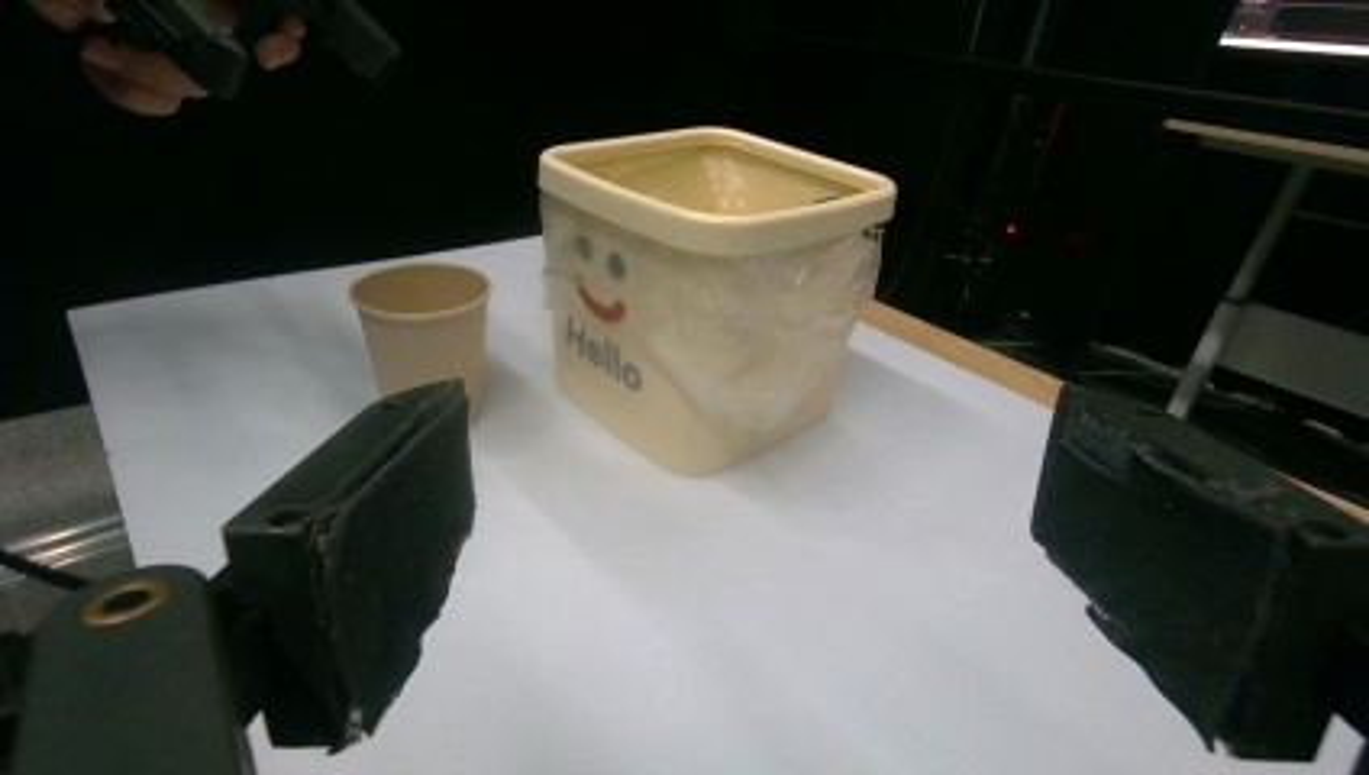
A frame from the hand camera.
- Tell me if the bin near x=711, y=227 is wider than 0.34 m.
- nope
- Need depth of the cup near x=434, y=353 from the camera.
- approx. 0.364 m
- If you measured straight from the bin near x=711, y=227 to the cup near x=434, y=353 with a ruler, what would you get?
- approx. 0.161 m
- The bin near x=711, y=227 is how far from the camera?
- approx. 0.310 m
